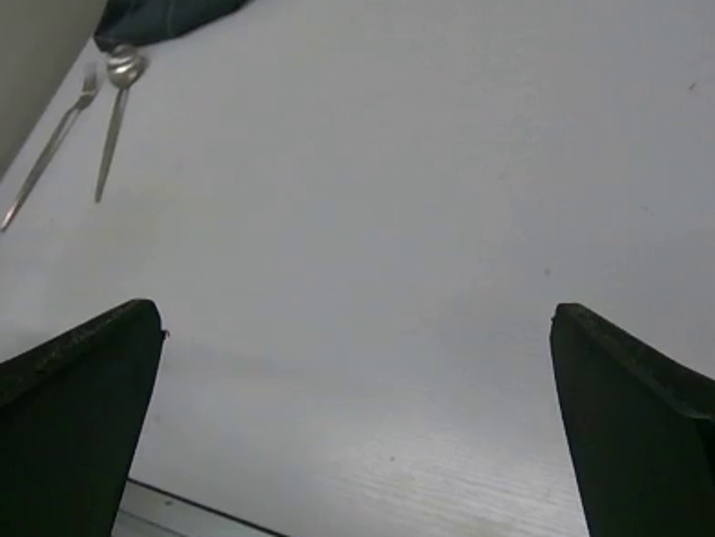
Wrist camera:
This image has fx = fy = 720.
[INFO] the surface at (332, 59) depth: 65 centimeters
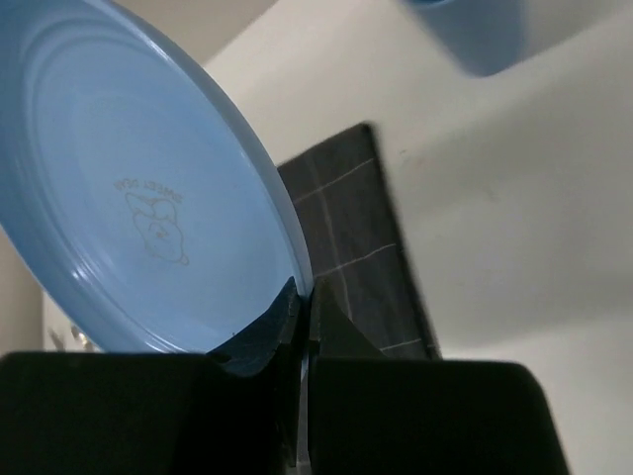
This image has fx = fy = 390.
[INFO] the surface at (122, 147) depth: 17 centimeters
